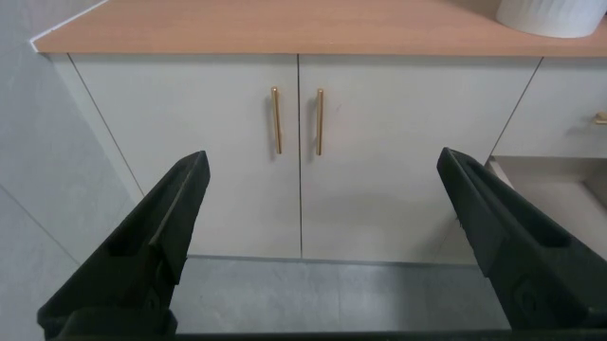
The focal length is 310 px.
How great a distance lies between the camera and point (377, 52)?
0.515 meters

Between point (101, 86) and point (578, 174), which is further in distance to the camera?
point (578, 174)

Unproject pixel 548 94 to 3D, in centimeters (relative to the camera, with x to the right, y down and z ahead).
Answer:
(46.6, -14.8, 57.3)

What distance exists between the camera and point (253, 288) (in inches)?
42.34

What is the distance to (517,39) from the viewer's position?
536mm

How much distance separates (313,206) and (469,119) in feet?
1.385

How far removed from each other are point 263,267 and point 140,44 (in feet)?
2.769

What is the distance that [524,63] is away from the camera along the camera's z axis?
53.0cm

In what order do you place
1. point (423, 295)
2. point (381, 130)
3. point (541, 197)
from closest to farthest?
1. point (381, 130)
2. point (541, 197)
3. point (423, 295)

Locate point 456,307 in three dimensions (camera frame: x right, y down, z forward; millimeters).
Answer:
(515, 447, 1012)

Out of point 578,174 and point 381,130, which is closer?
point 381,130

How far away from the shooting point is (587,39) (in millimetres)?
531

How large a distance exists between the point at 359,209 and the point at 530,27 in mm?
524

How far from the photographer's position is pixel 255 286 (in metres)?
1.081

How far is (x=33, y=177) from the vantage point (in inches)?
20.85

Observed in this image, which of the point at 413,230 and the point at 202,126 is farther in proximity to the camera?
the point at 413,230

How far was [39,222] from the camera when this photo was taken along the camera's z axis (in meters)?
0.544

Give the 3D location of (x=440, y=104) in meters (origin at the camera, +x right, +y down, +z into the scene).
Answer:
(0.269, -0.132, 0.595)

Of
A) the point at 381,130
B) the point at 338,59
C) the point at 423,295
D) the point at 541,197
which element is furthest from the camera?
the point at 423,295

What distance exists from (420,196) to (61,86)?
2.683ft

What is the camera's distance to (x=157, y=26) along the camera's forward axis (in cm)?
58.8

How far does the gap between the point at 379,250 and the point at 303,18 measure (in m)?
0.704

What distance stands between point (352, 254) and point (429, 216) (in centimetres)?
28.3
